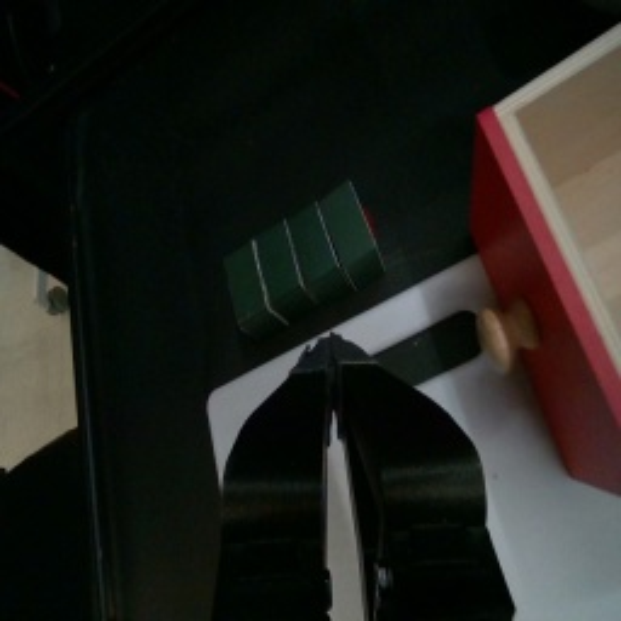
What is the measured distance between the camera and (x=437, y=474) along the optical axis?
2.83 inches

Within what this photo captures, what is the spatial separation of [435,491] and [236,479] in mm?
38

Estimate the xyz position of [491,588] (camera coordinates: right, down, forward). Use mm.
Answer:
(31, 36, 65)

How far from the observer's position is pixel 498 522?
210 mm

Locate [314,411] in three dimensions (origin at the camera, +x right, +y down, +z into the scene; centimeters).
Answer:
(0.1, 1.8, 9.2)

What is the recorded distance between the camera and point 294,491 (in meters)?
0.07

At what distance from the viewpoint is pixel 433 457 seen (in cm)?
7.4

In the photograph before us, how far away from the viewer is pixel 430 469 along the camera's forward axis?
0.237 feet

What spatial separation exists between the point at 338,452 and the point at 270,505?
0.18 m

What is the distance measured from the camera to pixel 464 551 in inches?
2.71

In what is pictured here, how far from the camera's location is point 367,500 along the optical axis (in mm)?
108

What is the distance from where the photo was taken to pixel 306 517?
71 millimetres

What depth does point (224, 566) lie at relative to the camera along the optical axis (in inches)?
2.74

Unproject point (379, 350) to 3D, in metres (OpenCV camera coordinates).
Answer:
(0.046, 0.019, 0.251)

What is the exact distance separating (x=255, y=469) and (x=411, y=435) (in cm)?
3.2
